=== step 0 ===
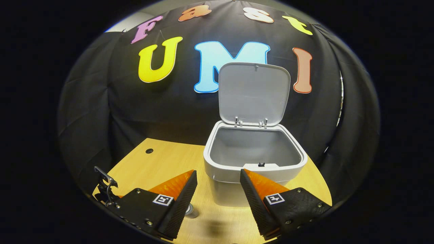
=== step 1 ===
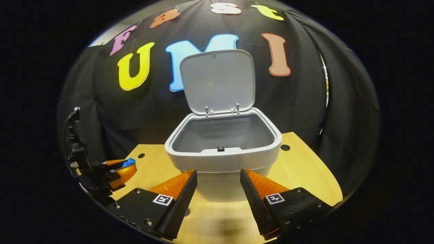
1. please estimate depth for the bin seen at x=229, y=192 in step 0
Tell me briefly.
Approximately 18.6 cm.
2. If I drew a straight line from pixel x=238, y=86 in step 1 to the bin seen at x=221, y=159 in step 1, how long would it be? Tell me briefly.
~20.9 cm
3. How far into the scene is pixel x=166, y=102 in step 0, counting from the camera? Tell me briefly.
Estimated at 51.3 cm.
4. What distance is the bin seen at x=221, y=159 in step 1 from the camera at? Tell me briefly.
About 13.9 cm from the camera.
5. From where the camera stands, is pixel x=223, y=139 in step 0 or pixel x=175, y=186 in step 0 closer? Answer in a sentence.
Pixel x=175, y=186 in step 0 is in front.
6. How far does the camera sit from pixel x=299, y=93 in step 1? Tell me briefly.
About 46.8 cm from the camera.
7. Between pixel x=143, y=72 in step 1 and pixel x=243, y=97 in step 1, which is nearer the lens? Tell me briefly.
Looks like pixel x=243, y=97 in step 1.
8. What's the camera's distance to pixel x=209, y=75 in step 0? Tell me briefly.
About 42.5 cm.
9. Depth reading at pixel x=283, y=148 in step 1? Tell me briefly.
Looks like 46.2 cm.
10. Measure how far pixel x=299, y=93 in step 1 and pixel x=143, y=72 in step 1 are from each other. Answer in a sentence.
I get 85.7 cm.
